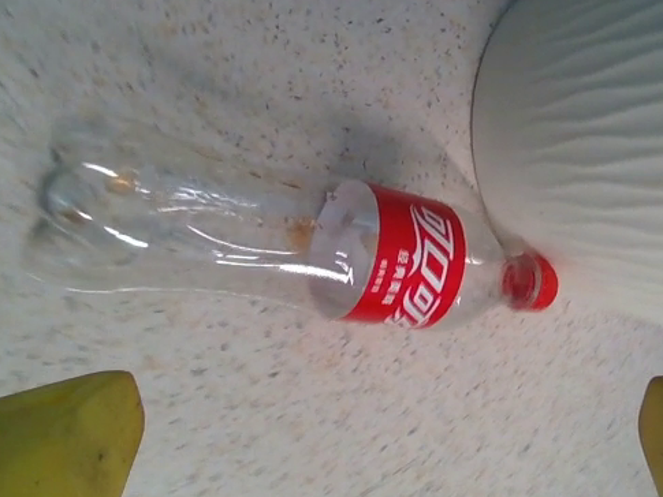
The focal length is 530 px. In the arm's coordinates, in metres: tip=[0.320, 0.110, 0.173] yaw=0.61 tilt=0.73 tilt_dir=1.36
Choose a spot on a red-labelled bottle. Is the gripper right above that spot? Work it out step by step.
Red-labelled bottle: at (356, 242)
Going straight down, the gripper lands at: (184, 286)
Gap right in the picture ≈ 0.054 m
Gap up in the picture ≈ 0.021 m
Picture right, in the arm's axes = (cos(yaw), sin(yaw)) = (cos(0.61), sin(0.61)) = (0.820, 0.573)
Picture up, in the arm's axes = (-sin(yaw), cos(yaw)) = (-0.573, 0.820)
Move = gap right × picture right + gap up × picture up = 0.054 × (0.820, 0.573) + 0.021 × (-0.573, 0.820) = (0.032, 0.048) m
New position = tip + move = (0.320, 0.110) + (0.032, 0.048) = (0.352, 0.158) m
Length of the move = √(0.032² + 0.048²) = 0.058 m
Lined up (within 0.02 m)? 0.058 ≥ 0.02, so no
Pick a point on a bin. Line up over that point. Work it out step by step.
Bin: at (655, 154)
Going straight down, the gripper lands at: (184, 286)
Gap right in the picture ≈ 0.158 m
Gap up in the picture ≈ 0.057 m
Picture right, in the arm's axes = (cos(yaw), sin(yaw)) = (cos(0.61), sin(0.61)) = (0.820, 0.573)
Picture up, in the arm's axes = (-sin(yaw), cos(yaw)) = (-0.573, 0.820)
Move = gap right × picture right + gap up × picture up = 0.158 × (0.820, 0.573) + 0.057 × (-0.573, 0.820) = (0.097, 0.137) m
New position = tip + move = (0.320, 0.110) + (0.097, 0.137) = (0.417, 0.247) m
Length of the move = √(0.097² + 0.137²) = 0.168 m
Lined up to begin with (within 0.02 m)? 0.168 ≥ 0.02, so no
